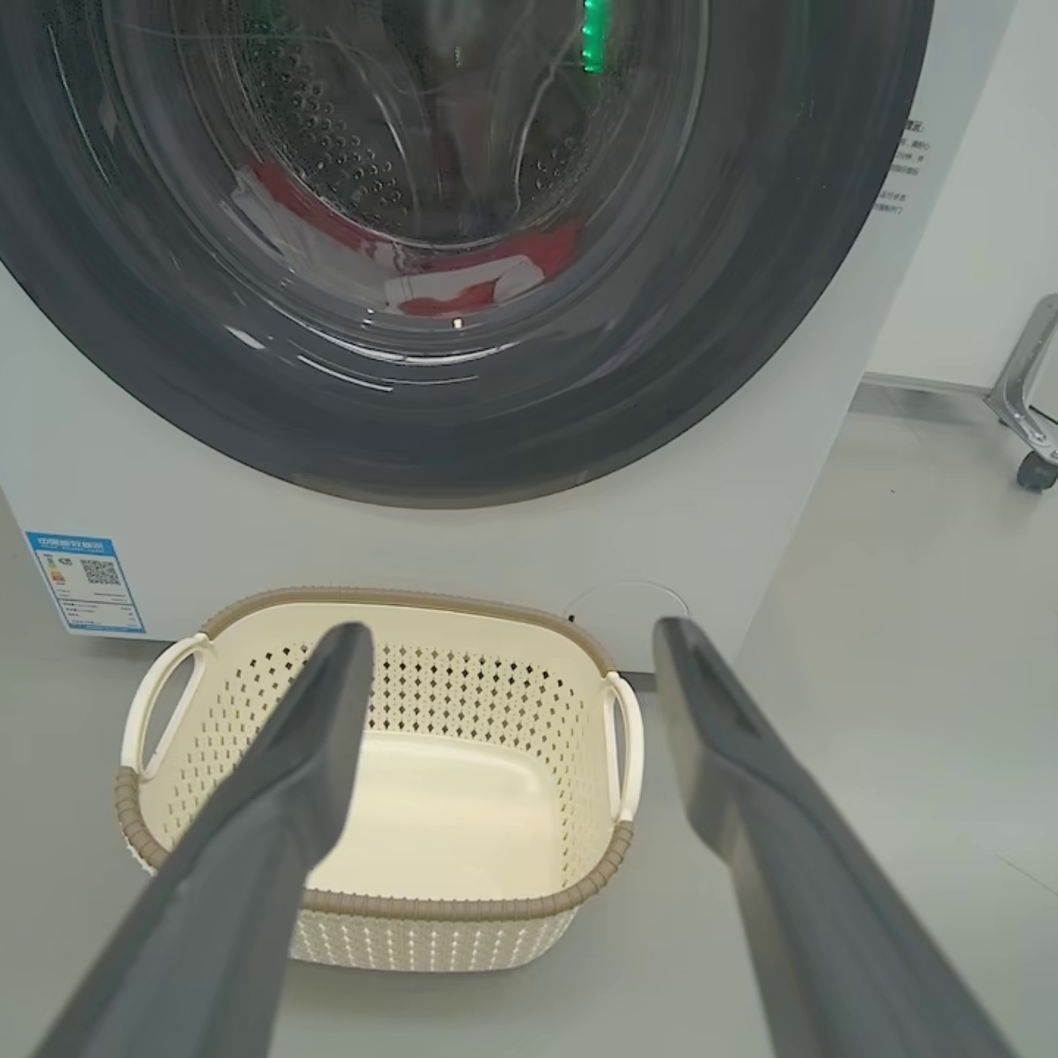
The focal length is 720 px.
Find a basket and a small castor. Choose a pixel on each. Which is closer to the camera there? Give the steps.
Basket: pixel (484, 842), depth ~ 51.2 cm
Small castor: pixel (1039, 472), depth ~ 104.0 cm
Depths: 51.2 < 104.0
Closer: basket
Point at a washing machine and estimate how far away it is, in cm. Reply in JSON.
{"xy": [406, 274], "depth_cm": 44.0}
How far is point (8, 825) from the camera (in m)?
0.463
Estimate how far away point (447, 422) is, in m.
0.431
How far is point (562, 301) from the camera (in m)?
0.427
